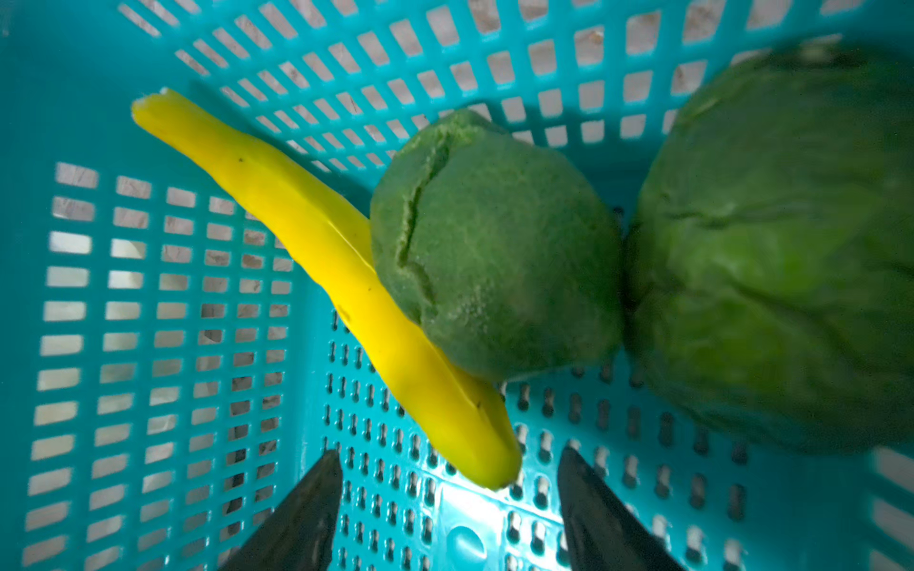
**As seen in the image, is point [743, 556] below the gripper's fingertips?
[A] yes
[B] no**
A

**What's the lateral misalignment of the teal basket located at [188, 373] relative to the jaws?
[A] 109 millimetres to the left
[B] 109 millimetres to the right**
A

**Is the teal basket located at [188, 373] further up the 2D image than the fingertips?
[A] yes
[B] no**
A

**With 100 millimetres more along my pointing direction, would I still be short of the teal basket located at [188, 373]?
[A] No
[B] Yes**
A

